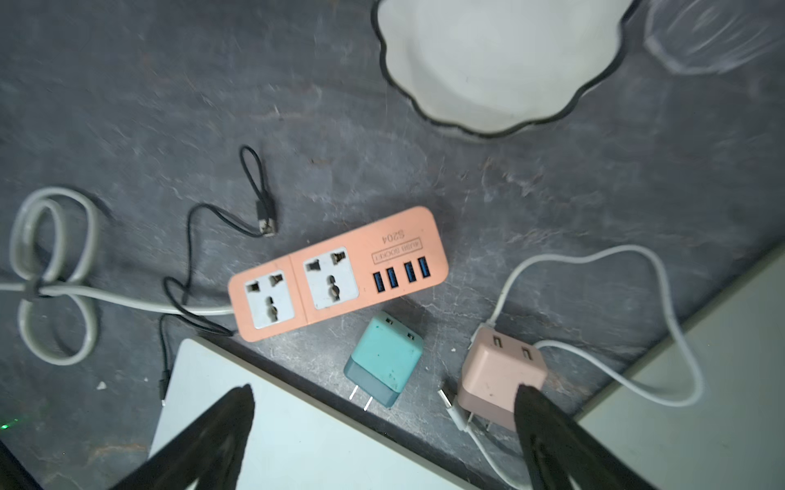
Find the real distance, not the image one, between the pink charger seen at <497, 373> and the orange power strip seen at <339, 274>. 11.5 centimeters
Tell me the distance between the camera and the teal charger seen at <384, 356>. 18.6 centimeters
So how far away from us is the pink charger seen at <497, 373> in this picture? 16.7 centimeters
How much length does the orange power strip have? 15.7 centimeters
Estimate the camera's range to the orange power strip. 18.8 centimeters
